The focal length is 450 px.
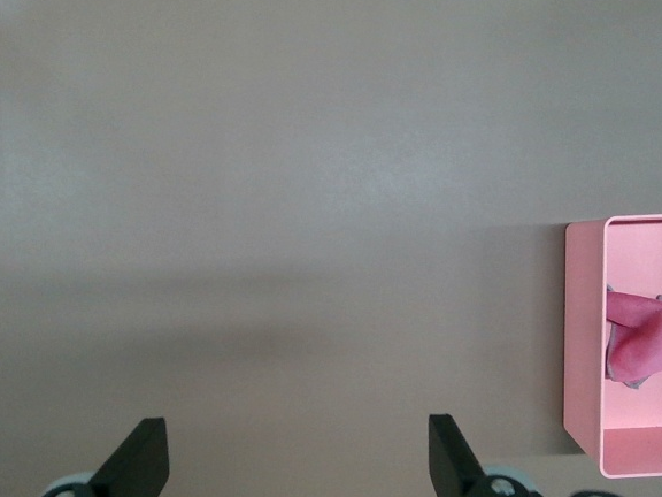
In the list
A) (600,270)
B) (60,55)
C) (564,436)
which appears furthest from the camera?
(564,436)

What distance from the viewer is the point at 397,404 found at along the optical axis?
0.628 meters

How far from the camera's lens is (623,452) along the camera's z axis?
0.576 metres

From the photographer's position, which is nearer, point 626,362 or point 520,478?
point 626,362

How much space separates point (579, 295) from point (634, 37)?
0.353 m

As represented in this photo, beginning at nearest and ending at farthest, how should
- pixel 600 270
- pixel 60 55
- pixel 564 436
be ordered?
pixel 600 270
pixel 60 55
pixel 564 436

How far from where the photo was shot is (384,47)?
59.5cm

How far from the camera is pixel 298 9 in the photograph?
1.938 ft

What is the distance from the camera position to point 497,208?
61.2 centimetres

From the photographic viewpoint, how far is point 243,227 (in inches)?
23.98

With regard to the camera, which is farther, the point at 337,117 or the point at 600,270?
the point at 337,117

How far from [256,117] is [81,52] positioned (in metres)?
0.248

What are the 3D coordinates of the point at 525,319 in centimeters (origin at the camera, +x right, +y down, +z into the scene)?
(27.5, 10.0, 62.3)

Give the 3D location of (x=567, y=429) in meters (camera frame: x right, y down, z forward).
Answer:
(0.336, 0.258, 0.622)

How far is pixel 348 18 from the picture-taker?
0.592 meters

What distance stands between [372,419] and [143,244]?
405 millimetres

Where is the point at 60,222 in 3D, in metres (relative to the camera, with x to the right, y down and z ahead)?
(-0.371, -0.035, 0.605)

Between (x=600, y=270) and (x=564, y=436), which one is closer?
(x=600, y=270)

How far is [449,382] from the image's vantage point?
627mm

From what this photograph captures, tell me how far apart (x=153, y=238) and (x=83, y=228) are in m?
0.097

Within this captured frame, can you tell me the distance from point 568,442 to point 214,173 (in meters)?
0.634

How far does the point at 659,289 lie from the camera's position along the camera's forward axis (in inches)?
24.41

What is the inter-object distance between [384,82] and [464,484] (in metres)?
0.564
